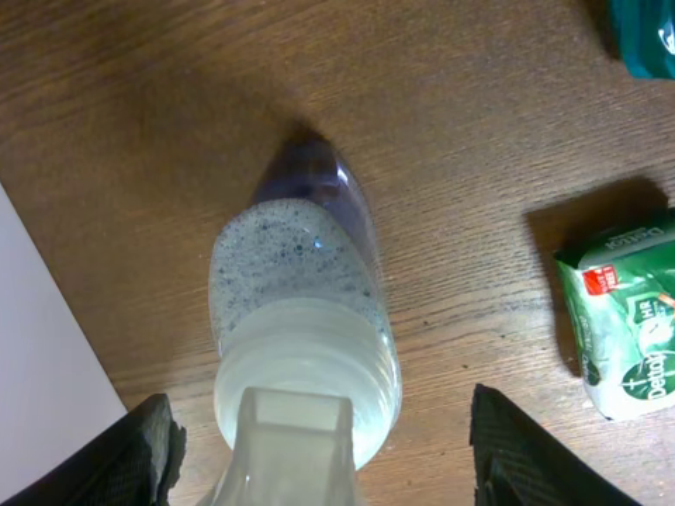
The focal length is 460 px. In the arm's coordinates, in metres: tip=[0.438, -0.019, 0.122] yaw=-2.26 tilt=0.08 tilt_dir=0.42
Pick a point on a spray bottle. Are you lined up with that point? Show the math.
Spray bottle: at (297, 267)
Where the gripper would land: (303, 419)
Offset right in the image ≈ -0.004 m
Offset up in the image ≈ 0.022 m
Image right, in the arm's axes = (cos(yaw), sin(yaw)) = (cos(-2.26), sin(-2.26)) = (-0.636, -0.772)
Image up, in the arm's axes = (-sin(yaw), cos(yaw)) = (0.772, -0.636)
Move = offset right × image right + offset up × image up = -0.004 × (-0.636, -0.772) + 0.022 × (0.772, -0.636) = (0.020, -0.011) m
Goal = tip + move = (0.438, -0.019) + (0.020, -0.011) = (0.458, -0.030) m
Distance to move = √(0.020² + (-0.011)²) = 0.023 m
Lined up (within 0.02 m)? 0.023 ≥ 0.02, so no
